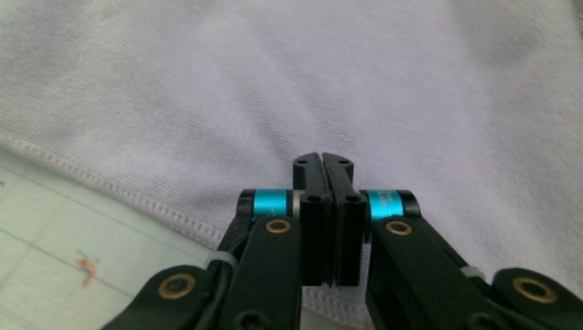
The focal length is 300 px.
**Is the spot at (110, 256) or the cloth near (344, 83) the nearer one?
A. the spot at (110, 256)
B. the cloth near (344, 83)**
A.

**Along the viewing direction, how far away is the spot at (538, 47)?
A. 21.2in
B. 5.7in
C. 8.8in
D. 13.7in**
B.

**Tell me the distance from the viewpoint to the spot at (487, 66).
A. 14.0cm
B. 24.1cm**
A.

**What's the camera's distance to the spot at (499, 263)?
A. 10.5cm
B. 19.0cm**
A.

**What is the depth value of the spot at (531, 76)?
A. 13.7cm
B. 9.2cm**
A.

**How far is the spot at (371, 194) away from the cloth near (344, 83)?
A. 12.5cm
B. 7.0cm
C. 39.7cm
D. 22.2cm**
B.

